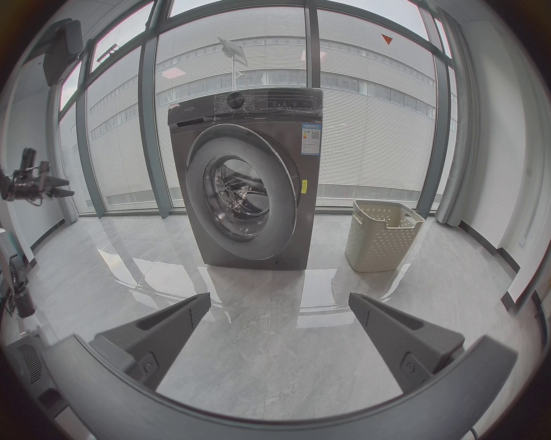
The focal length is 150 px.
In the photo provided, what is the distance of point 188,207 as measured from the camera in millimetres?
624

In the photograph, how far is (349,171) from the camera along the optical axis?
1.233m

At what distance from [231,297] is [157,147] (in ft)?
4.956

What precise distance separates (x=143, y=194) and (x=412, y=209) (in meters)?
3.228

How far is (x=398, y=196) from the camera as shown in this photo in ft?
4.484

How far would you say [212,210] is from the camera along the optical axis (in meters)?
0.625

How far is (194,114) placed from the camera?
1.390 feet

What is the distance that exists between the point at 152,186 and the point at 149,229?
42.8 cm

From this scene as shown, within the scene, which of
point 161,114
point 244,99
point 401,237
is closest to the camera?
point 244,99

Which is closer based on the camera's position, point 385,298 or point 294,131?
point 294,131

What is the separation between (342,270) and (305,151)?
66.9cm

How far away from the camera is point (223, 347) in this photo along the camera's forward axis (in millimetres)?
439

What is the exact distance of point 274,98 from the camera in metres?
0.405

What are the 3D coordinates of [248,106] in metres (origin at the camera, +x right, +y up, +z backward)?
(-0.093, 0.378, -0.416)

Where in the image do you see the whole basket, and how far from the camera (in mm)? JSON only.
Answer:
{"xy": [380, 237], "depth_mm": 629}

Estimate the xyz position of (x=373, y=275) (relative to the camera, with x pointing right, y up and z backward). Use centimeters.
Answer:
(55.6, -32.1, -73.0)

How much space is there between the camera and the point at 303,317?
0.559 metres

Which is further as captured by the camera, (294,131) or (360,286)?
(360,286)
